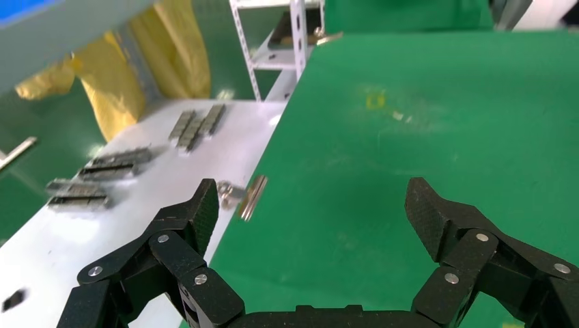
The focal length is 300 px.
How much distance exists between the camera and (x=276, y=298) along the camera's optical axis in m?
0.29

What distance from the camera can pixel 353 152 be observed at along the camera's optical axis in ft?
1.43

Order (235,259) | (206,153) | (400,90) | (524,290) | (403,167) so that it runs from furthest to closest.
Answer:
(206,153) > (400,90) > (403,167) > (235,259) > (524,290)

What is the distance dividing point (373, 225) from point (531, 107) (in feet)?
1.13

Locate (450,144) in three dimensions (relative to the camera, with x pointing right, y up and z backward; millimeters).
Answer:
(230, 34, -426)

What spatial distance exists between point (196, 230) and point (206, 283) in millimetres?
40

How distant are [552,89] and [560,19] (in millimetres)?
1383

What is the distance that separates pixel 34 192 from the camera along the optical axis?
5.394ft

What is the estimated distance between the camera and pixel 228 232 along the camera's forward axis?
0.36m

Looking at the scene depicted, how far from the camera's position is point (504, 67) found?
0.54 meters

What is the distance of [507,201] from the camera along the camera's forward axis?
0.34 metres

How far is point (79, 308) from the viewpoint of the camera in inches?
3.07

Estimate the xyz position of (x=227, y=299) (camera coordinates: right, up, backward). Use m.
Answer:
(-0.017, -0.035, -0.079)

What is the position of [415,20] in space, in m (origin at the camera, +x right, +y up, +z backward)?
(0.485, 0.569, -1.141)

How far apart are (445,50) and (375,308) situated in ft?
1.81

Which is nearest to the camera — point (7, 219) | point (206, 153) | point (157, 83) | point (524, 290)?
point (524, 290)

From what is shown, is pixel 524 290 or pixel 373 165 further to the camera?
pixel 373 165

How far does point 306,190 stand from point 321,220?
0.173 ft

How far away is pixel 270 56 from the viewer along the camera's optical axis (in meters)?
1.66

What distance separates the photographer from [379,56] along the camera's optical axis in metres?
0.63

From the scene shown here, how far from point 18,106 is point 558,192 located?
327.3 centimetres

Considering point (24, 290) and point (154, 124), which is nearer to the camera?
point (24, 290)

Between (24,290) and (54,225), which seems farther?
(54,225)
